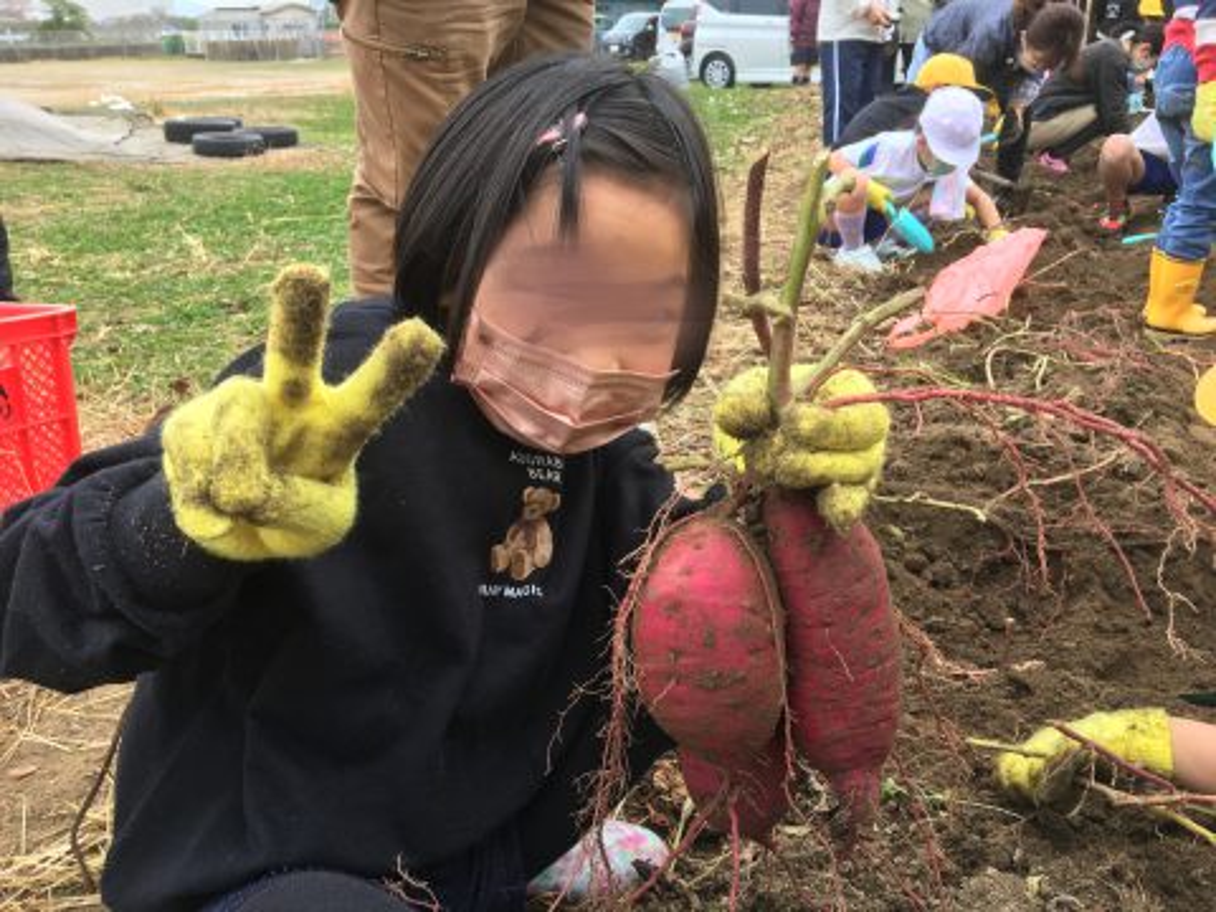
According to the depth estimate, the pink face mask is 104.8 cm from the camera.
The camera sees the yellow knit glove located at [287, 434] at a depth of 94.1 cm.
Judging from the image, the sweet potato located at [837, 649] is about 18.9 cm long.
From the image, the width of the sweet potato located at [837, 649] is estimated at 6.3 cm.
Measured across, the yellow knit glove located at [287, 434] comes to 8.6 cm.
